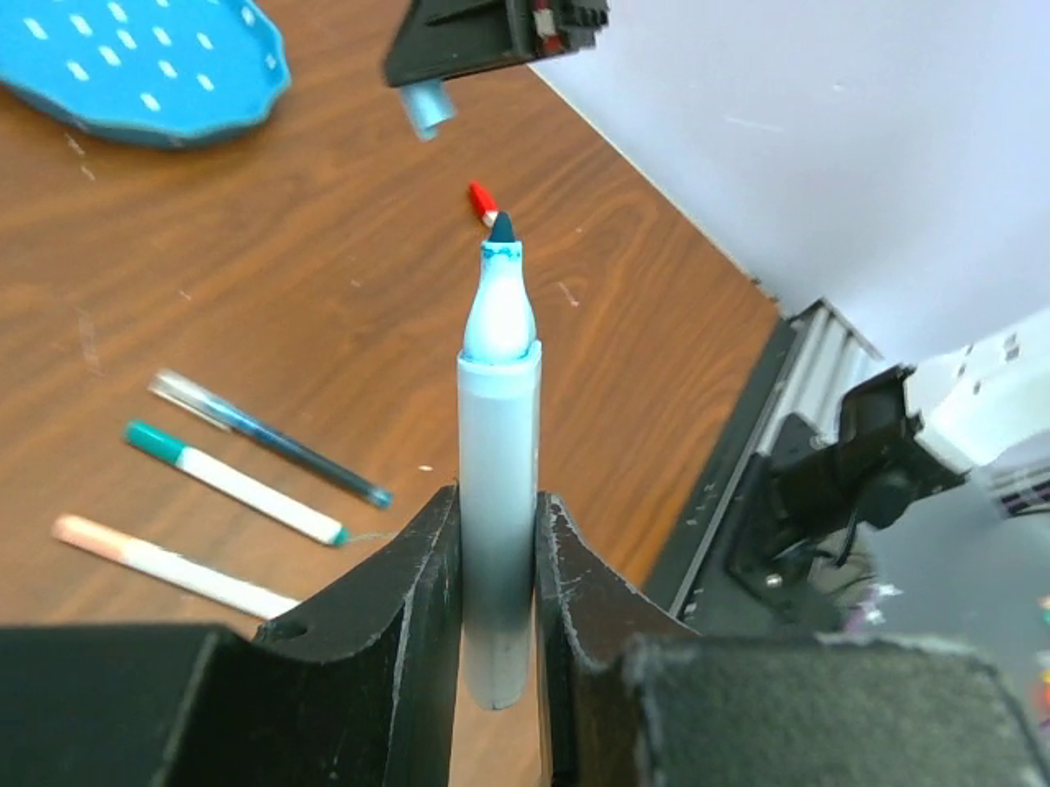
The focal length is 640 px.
With image rows numbered from the top starting at zero, is the row number of the light blue cap at (429, 105) larger than that of the translucent grey pen cap at (169, 384)?
(A) no
(B) yes
A
Is the translucent grey pen cap at (169, 384) lost if only the right half of the frame is kept?
(A) yes
(B) no
A
If the camera were centred on the translucent grey pen cap at (169, 384) and should pan to centre the light blue cap at (429, 105), which pan direction would be an error, right or left?
(A) right
(B) left
B
